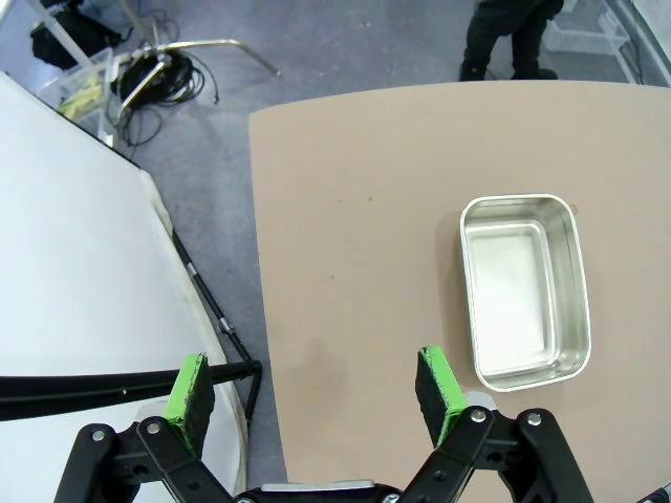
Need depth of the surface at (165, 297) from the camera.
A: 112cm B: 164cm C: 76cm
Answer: A
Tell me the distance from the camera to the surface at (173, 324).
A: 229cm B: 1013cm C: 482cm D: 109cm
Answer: D
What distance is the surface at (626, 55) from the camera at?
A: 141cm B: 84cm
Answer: A
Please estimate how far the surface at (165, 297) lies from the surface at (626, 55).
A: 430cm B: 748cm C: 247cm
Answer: C
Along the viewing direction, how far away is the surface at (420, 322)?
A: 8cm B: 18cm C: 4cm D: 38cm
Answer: D
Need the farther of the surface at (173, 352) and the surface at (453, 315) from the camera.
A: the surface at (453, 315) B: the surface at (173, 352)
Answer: B
